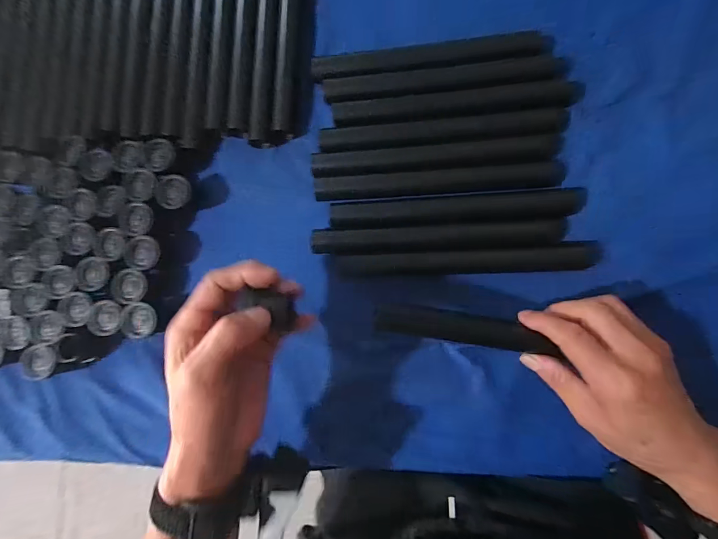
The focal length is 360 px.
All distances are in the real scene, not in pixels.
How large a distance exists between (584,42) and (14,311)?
65.7 cm

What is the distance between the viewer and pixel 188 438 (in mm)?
227

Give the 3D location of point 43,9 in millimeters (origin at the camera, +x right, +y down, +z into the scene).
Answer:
(-386, -318, 444)

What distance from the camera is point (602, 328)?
0.27 metres

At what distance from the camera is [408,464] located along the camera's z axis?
13.39 inches

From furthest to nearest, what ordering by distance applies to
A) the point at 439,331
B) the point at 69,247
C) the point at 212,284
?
1. the point at 69,247
2. the point at 439,331
3. the point at 212,284

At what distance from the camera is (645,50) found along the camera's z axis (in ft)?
1.15

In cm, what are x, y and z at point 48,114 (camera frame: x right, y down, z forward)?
(-36.5, -18.2, 42.6)

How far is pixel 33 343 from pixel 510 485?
1.695 ft

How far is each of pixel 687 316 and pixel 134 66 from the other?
618 mm

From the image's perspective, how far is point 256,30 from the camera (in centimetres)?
39.4

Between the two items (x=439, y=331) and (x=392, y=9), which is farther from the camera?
(x=392, y=9)

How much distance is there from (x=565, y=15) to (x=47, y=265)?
0.60m

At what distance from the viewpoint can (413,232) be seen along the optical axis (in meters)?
0.37

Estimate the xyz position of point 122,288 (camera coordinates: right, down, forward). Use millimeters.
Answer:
(-242, 19, 371)

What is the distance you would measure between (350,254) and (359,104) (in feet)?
0.51

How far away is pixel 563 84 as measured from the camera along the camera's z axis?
0.35 meters

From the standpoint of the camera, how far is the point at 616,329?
264 millimetres

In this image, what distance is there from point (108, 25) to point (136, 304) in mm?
340

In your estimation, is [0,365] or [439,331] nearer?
[439,331]

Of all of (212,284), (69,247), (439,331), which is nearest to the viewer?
(212,284)

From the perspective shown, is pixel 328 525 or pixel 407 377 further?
pixel 328 525

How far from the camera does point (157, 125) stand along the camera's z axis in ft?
1.29
